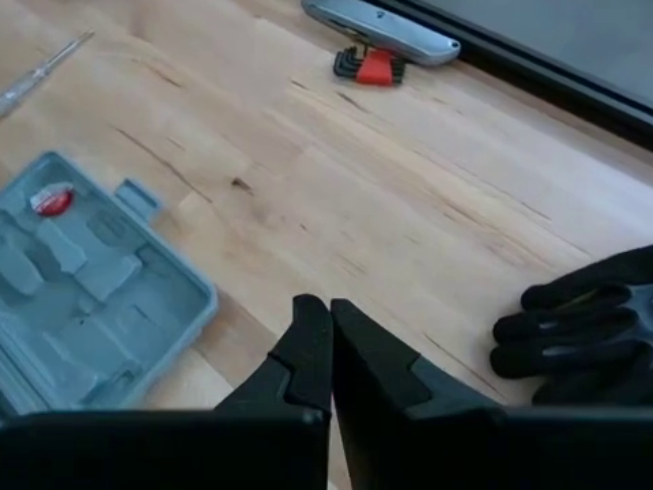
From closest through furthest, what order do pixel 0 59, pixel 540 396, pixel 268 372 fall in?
pixel 268 372, pixel 540 396, pixel 0 59

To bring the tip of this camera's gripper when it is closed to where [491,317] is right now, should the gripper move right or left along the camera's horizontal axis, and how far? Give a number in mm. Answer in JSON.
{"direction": "right", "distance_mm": 105}

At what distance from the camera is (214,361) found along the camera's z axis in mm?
291

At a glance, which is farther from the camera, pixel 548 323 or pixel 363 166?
pixel 363 166

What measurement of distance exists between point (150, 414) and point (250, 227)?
0.982 feet

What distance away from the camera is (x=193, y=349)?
0.967ft

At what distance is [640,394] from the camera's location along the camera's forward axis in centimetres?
24.9

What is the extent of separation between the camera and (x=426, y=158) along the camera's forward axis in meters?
0.346

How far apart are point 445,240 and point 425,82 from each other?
14.4 cm

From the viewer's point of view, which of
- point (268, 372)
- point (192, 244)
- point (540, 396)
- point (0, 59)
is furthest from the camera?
point (0, 59)

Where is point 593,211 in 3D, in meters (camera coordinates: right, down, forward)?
(0.186, -0.023, 0.322)

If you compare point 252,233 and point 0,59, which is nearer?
point 252,233

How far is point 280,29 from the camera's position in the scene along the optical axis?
1.343 feet

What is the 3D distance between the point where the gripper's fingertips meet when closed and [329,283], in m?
0.200

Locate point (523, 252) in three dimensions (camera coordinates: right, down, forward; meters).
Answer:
(0.133, 0.005, 0.312)

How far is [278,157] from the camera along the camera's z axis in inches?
13.89

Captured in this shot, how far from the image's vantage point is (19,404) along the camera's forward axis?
261 millimetres

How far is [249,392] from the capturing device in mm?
61

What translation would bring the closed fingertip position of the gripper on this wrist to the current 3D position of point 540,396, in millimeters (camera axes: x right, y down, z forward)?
(121, 69, 154)

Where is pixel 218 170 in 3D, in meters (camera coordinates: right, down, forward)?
(-0.088, -0.060, 0.351)

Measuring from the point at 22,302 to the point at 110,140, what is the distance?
15.2cm

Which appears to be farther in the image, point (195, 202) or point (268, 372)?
point (195, 202)

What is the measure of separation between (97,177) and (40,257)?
0.264ft

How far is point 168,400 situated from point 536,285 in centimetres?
25.1

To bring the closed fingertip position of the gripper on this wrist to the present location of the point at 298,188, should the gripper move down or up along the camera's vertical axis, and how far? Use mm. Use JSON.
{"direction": "up", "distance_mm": 62}

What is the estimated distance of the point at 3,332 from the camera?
28.1 centimetres

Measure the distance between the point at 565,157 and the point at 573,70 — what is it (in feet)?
0.224
